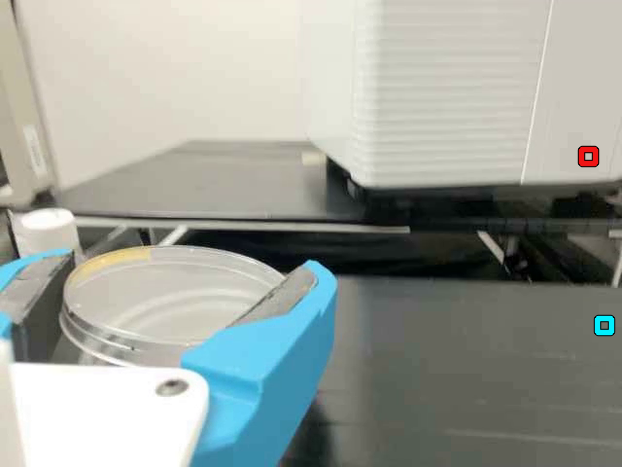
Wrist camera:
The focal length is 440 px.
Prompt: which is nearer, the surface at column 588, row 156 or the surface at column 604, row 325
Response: The surface at column 604, row 325

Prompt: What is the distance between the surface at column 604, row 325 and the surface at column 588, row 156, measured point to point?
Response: 6.5 in

